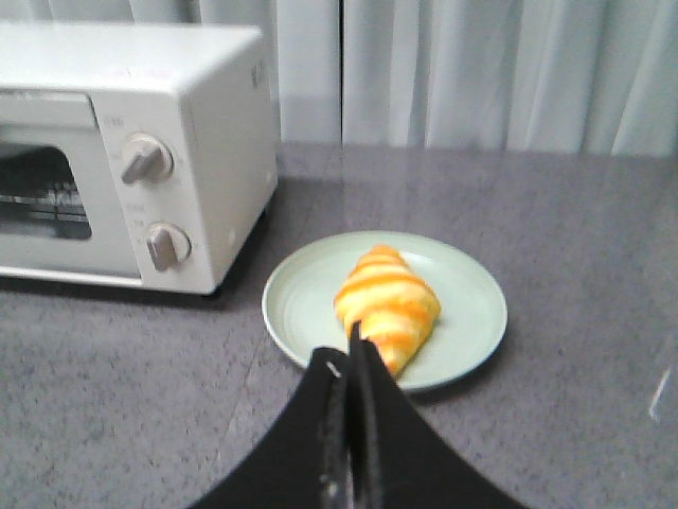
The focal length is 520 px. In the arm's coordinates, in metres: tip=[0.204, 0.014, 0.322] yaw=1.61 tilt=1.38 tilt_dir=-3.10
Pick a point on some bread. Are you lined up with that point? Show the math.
Bread: at (382, 296)
Going straight down, the gripper lands: below the image
Offset right in the image ≈ 0.025 m
Offset up in the image ≈ 0.235 m
Image right, in the arm's axes = (cos(yaw), sin(yaw)) = (cos(1.61), sin(1.61)) = (-0.039, 0.999)
Image up, in the arm's axes = (-sin(yaw), cos(yaw)) = (-0.999, -0.039)
Move = offset right · image right + offset up · image up = 0.025 · (-0.039, 0.999) + 0.235 · (-0.999, -0.039) = (-0.236, 0.016) m
Target = tip + move = (0.204, 0.014) + (-0.236, 0.016) = (-0.032, 0.030) m
Distance to move = √((-0.236)² + 0.016²) = 0.237 m
Lined up (within 0.02 m)? 0.237 ≥ 0.02, so no
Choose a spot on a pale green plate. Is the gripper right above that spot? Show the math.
Pale green plate: at (300, 291)
Going straight down, the gripper lands: below the image
Offset right in the image ≈ -0.045 m
Offset up in the image ≈ 0.292 m
Image right, in the arm's axes = (cos(yaw), sin(yaw)) = (cos(1.61), sin(1.61)) = (-0.039, 0.999)
Image up, in the arm's axes = (-sin(yaw), cos(yaw)) = (-0.999, -0.039)
Move = offset right · image right + offset up · image up = -0.045 · (-0.039, 0.999) + 0.292 · (-0.999, -0.039) = (-0.290, -0.056) m
Target = tip + move = (0.204, 0.014) + (-0.290, -0.056) = (-0.086, -0.042) m
Distance to move = √((-0.290)² + (-0.056)²) = 0.295 m
Lined up (within 0.02 m)? 0.295 ≥ 0.02, so no
